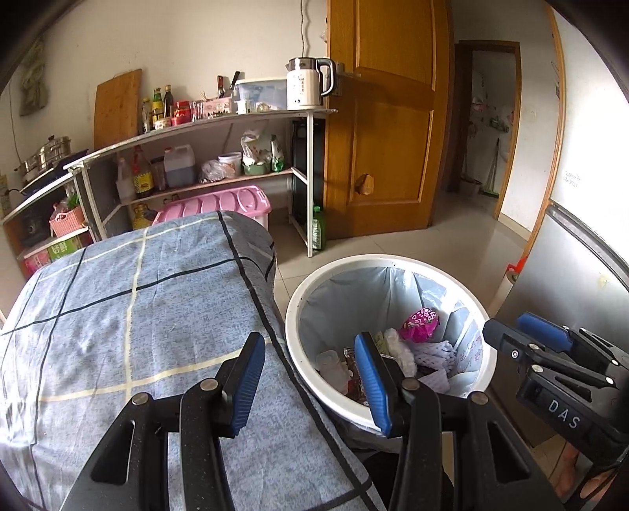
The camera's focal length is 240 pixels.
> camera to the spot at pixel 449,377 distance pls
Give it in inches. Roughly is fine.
10 in
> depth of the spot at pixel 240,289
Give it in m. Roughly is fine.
0.28 m
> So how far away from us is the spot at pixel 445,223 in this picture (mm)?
1677 mm
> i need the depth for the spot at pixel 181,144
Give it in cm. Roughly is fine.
102 cm
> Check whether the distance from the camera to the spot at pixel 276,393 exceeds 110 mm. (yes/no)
yes
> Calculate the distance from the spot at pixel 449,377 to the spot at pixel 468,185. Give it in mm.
3018 mm
